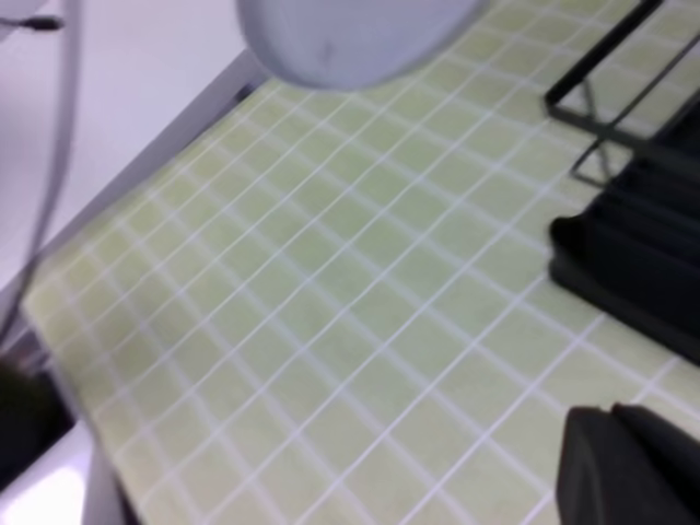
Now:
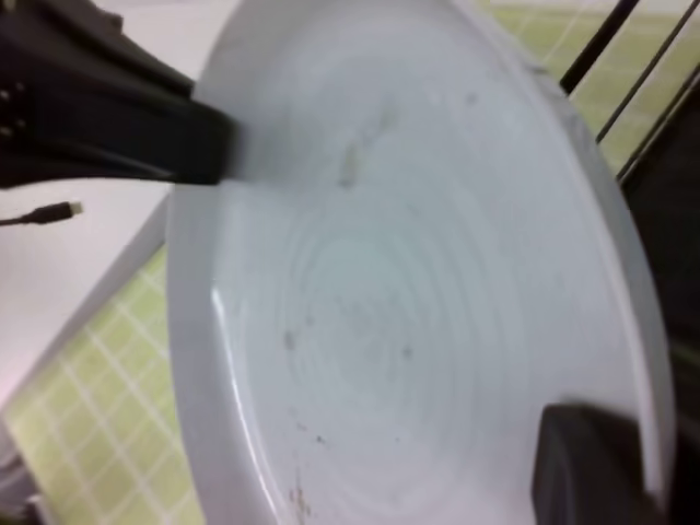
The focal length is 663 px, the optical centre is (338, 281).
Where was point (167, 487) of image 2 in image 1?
[191, 359]
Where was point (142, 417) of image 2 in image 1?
[167, 295]
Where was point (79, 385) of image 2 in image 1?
[99, 263]
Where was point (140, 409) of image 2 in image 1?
[165, 288]
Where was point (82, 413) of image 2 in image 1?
[102, 290]
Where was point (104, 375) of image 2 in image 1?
[127, 255]
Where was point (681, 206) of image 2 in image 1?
out of view
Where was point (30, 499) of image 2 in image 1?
[44, 365]
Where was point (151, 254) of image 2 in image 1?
[182, 146]
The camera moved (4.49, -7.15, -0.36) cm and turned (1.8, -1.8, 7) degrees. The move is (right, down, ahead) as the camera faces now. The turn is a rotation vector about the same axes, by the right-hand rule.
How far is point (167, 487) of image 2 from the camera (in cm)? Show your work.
Match in image 1: (191, 359)
Lens distortion: small
With the camera's turn undone = (191, 359) rotated by (-1.8, 1.8, -7) degrees = (224, 396)
Disparity in y = 396 - 487 = -91 px
Pixels from centre = 396 - 281 = 115 px
Depth = (focal length · move down - pixels from centre · move ahead) / disparity = (663 · (-7.15) - 115 · (-0.36)) / (-91) = (-4740.45 - (-41.4)) / (-91) = -4699.05 / (-91) = 51.6 cm
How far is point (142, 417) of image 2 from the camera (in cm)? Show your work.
Match in image 1: (167, 295)
Lens distortion: small
With the camera's turn undone = (167, 295) rotated by (-1.8, 1.8, -7) degrees = (193, 335)
Disparity in y = 335 - 417 = -82 px
Pixels from centre = 335 - 281 = 54 px
Depth = (focal length · move down - pixels from centre · move ahead) / disparity = (663 · (-7.15) - 54 · (-0.36)) / (-82) = (-4740.45 - (-19.44)) / (-82) = -4721.01 / (-82) = 57.6 cm
